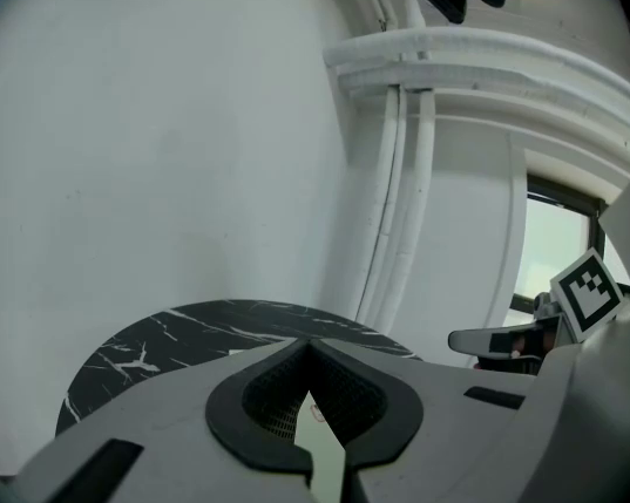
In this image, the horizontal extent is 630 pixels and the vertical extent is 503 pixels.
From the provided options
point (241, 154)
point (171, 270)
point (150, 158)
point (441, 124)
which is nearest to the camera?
point (150, 158)

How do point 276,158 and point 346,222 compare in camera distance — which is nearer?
point 276,158

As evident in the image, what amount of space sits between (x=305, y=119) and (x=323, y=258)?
0.766 m

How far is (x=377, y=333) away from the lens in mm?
565

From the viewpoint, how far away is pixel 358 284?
86.9 cm

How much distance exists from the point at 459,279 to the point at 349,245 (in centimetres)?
66.9

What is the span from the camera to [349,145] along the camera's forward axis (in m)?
1.083

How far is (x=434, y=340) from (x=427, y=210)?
748 millimetres

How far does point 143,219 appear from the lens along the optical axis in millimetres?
310

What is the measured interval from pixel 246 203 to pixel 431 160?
0.863m

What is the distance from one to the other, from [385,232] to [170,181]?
84.5cm

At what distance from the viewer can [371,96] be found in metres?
0.928

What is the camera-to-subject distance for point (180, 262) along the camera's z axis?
0.410 meters

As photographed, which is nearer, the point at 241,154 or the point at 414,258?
the point at 241,154

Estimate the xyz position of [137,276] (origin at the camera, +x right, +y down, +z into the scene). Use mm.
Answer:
(-433, 60, 315)

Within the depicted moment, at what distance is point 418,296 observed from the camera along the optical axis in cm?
92.9

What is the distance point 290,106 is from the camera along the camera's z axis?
23.53 inches

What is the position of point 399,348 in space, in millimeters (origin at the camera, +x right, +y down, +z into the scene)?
(265, 299, 484)

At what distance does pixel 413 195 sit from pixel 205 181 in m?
0.828

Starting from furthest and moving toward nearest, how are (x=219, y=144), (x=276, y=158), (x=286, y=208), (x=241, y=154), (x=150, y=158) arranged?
(x=286, y=208) > (x=276, y=158) > (x=241, y=154) > (x=219, y=144) > (x=150, y=158)

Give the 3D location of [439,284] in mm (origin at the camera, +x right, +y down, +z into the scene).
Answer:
(692, 179, 877)

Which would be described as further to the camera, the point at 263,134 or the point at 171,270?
the point at 263,134

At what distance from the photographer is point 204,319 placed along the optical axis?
1.345 feet
